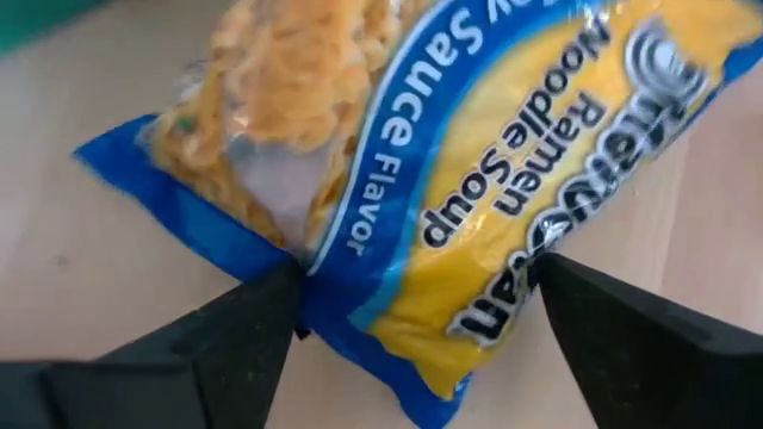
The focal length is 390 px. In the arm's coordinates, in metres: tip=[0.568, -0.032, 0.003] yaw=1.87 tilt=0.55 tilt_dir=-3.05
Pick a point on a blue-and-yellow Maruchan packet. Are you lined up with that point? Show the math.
Blue-and-yellow Maruchan packet: at (477, 203)
Where the gripper would land: (418, 281)
Gap right in the picture ≈ 0.008 m
Gap up in the picture ≈ 0.017 m
Picture right, in the arm's axes = (cos(yaw), sin(yaw)) = (cos(1.87), sin(1.87)) = (-0.295, 0.956)
Picture up, in the arm's axes = (-sin(yaw), cos(yaw)) = (-0.956, -0.295)
Move = gap right · picture right + gap up · picture up = 0.008 · (-0.295, 0.956) + 0.017 · (-0.956, -0.295) = (-0.019, 0.003) m
New position = tip + move = (0.568, -0.032) + (-0.019, 0.003) = (0.549, -0.029) m
Distance to move = √((-0.019)² + 0.003²) = 0.019 m
Lined up (within 0.02 m)? 0.019 < 0.02, so yes
